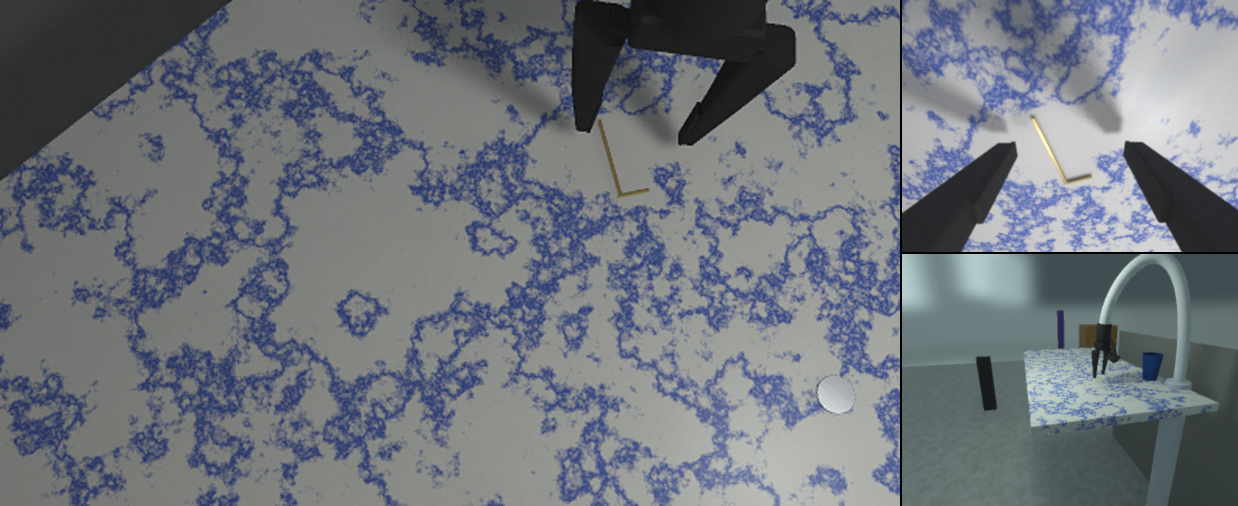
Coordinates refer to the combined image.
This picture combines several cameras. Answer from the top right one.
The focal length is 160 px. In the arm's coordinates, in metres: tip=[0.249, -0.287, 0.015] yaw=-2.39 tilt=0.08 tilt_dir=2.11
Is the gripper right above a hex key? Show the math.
Hex key: pixel (1054, 157)
Where the gripper would land: (1070, 134)
Error right in the image: about -0.011 m
Error up in the image: about -0.017 m
Image right, in the arm's axes = (cos(yaw), sin(yaw)) = (cos(-2.39), sin(-2.39)) = (-0.731, -0.683)
Image up, in the arm's axes = (-sin(yaw), cos(yaw)) = (0.683, -0.731)
Move = error right * image right + error up * image up = -0.011 * (-0.731, -0.683) + (-0.017) * (0.683, -0.731) = (-0.004, 0.020) m
New position = tip + move = (0.249, -0.287) + (-0.004, 0.020) = (0.245, -0.267) m
Length of the move = sqrt((-0.004)^2 + 0.020^2) = 0.02040 m
Lined up (within 0.02 m)? 0.02040 >= 0.02, so no
